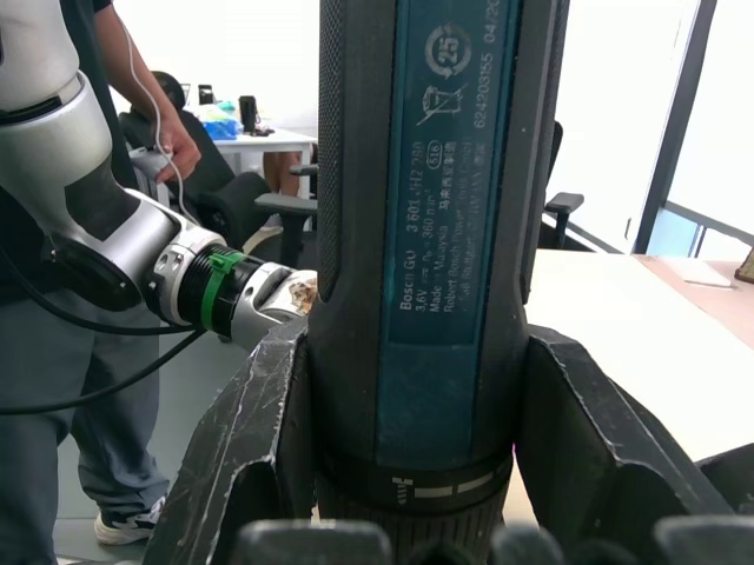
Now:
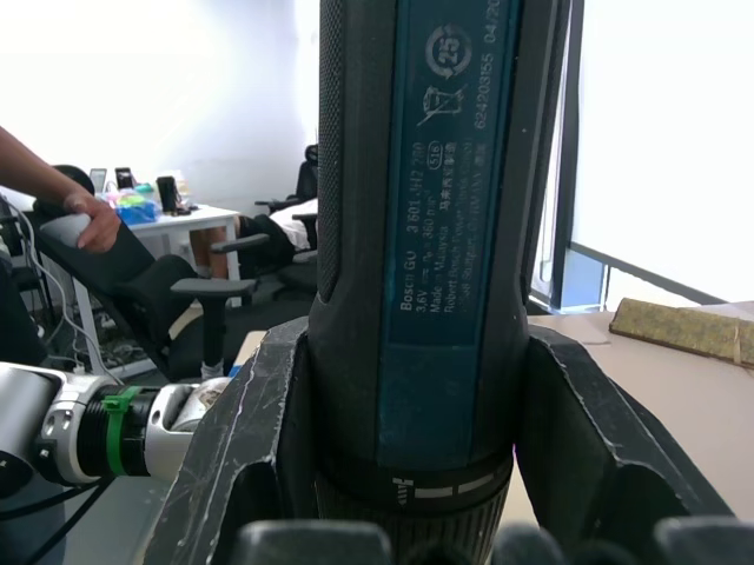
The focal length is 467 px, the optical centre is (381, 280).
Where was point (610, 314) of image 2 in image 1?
[736, 261]
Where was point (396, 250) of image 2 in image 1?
moved
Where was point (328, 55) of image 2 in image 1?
on the gripper
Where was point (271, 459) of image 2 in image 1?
on the gripper
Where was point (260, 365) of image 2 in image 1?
on the gripper
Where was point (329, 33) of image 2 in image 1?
on the gripper
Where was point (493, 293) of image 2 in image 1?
on the gripper
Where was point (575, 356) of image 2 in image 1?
on the gripper
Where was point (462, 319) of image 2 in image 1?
on the gripper
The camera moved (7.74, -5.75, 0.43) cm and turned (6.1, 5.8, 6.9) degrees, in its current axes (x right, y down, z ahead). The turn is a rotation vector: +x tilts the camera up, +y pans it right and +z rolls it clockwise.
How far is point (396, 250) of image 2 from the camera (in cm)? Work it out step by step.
Match in image 1: it moved, so can't triangulate
Estimated depth ~ 6.3 cm
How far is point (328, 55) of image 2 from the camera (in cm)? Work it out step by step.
Match in image 1: it moves with the camera, so can't triangulate
Estimated depth ~ 6.3 cm
